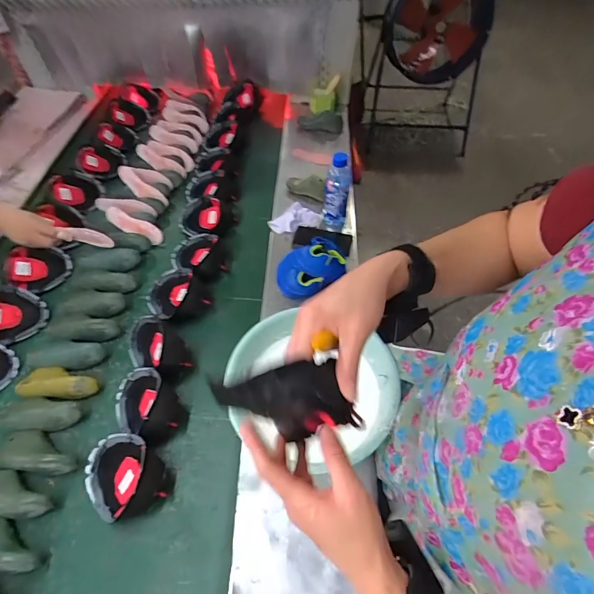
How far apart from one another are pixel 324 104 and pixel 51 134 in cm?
100.1

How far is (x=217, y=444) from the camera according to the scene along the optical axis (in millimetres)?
726

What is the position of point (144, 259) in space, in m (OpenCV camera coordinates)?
(-0.430, -0.106, 1.028)

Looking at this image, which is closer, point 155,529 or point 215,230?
point 155,529

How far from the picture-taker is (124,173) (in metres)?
1.11

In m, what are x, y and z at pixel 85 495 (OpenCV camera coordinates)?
(-0.389, 0.366, 0.673)

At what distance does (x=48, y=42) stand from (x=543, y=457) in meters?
1.73

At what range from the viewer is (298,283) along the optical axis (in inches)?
35.12

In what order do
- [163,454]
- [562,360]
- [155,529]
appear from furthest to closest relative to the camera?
[163,454], [155,529], [562,360]

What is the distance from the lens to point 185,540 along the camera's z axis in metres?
0.64

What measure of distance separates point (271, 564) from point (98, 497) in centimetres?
33.5

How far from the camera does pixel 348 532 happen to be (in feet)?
0.97

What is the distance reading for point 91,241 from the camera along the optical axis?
95.4cm

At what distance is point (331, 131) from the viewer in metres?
1.36

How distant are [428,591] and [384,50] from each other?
2607mm

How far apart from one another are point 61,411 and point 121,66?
124.9cm

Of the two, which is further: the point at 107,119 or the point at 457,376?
the point at 107,119

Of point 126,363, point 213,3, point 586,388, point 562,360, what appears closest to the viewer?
point 586,388

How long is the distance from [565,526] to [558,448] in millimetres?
35

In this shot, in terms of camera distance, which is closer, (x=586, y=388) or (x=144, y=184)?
(x=586, y=388)

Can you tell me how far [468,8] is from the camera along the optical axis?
2.03m

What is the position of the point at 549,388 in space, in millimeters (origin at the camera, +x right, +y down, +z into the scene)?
(144, 53, 209)

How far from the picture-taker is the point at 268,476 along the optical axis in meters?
0.31
